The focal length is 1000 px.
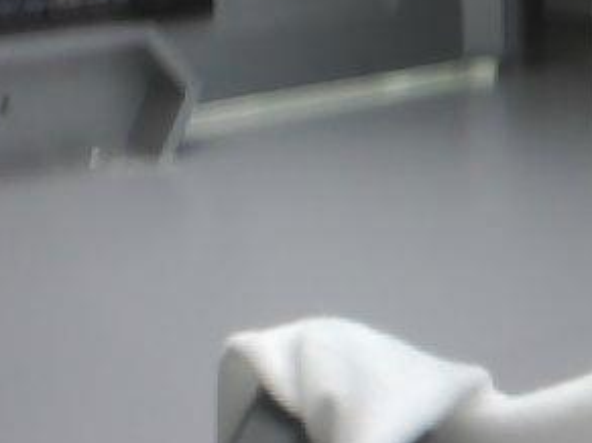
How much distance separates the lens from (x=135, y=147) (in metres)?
4.610

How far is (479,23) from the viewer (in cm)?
503.2

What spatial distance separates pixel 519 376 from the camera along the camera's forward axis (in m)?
2.538

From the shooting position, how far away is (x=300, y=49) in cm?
464.3

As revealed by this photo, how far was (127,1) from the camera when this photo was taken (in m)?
4.218

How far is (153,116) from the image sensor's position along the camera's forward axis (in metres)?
4.538

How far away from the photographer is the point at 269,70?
181.71 inches

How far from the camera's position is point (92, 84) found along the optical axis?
14.616ft
